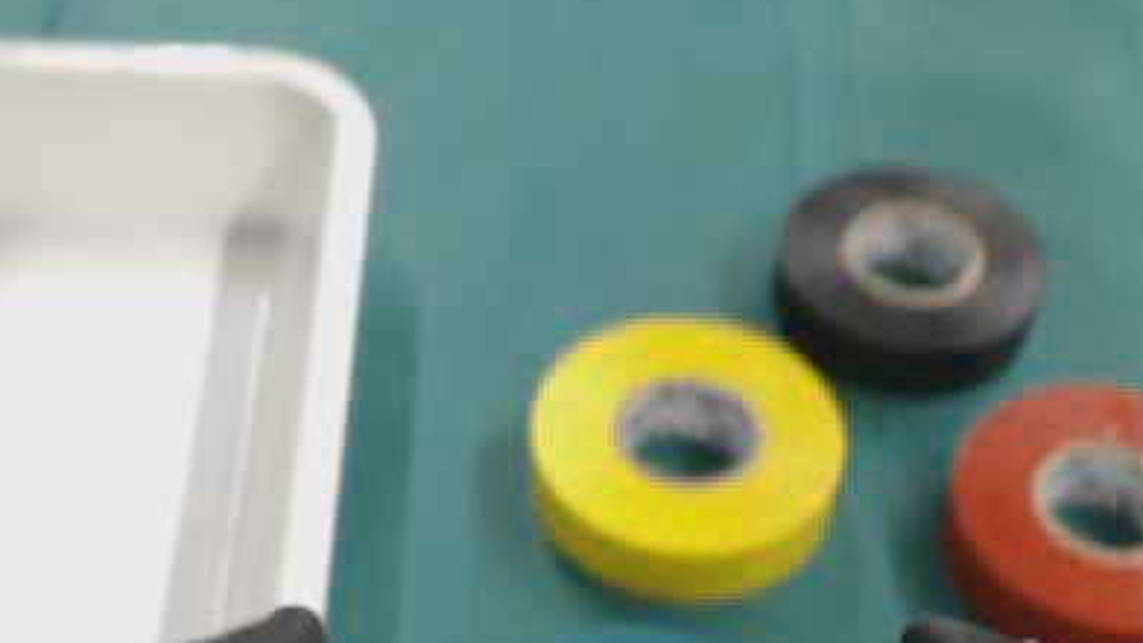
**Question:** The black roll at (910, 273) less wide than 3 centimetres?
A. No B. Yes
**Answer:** A

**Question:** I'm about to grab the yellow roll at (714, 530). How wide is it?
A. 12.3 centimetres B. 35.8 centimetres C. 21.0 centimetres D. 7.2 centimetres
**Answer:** D

